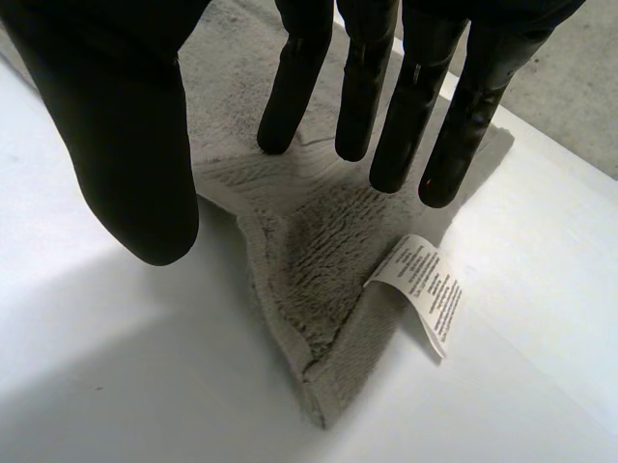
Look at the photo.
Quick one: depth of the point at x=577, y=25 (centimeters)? Roughly 53.4 cm.
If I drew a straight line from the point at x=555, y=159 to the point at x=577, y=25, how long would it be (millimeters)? Roughly 196 mm.
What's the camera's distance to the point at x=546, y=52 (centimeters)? Roughly 56.6 cm.
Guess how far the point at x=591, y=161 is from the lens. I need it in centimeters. Roughly 56.9 cm.
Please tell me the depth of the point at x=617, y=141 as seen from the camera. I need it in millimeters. Roughly 544 mm.
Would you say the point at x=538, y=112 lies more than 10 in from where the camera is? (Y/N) Y.
